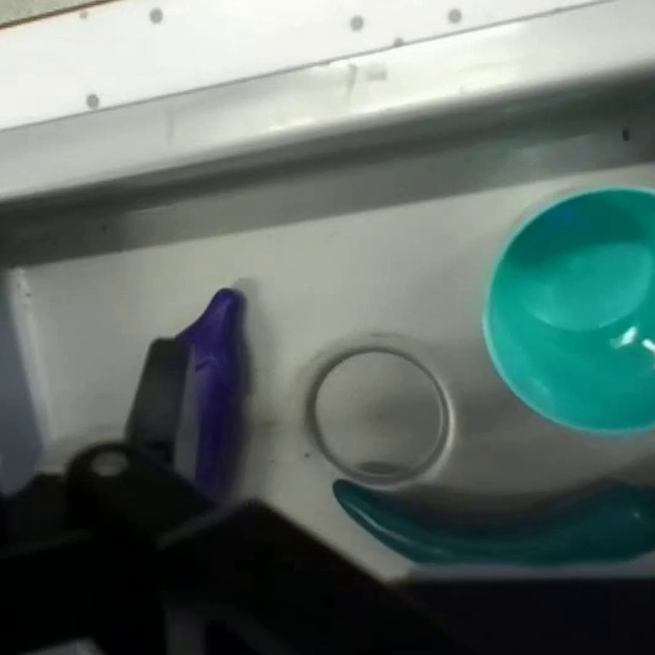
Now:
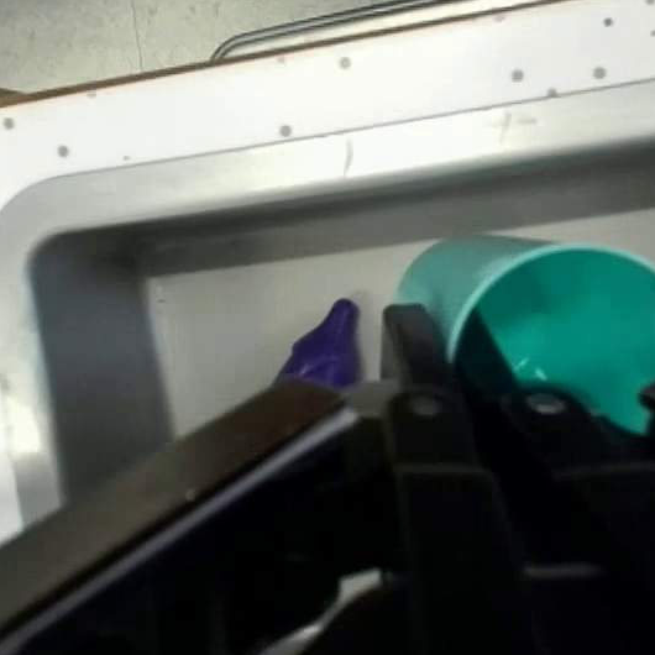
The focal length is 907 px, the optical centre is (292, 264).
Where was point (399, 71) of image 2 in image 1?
[220, 21]
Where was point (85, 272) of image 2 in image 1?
out of view
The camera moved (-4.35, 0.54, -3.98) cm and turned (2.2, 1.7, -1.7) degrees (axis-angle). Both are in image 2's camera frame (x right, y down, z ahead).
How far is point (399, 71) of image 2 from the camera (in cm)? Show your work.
Match in image 1: (220, 21)
Lens distortion: small
Corrected for the turn = (220, 21) rotated by (-2.2, -1.7, 1.7) degrees = (200, 55)
Disparity in x = 200 − 399 = -199 px
Pixels from centre = 200 − 292 = -92 px
Depth = (focal length × move right − pixels from centre × move ahead) / disparity = (907 × (-4.35) − (-92) × (-3.98)) / (-199) = (-3945.45 − 366.16) / (-199) = -4311.61 / (-199) = 21.7 cm
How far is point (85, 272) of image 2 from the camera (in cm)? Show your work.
Match in image 1: out of view, so can't triangulate
Depth ≈ 26.4 cm
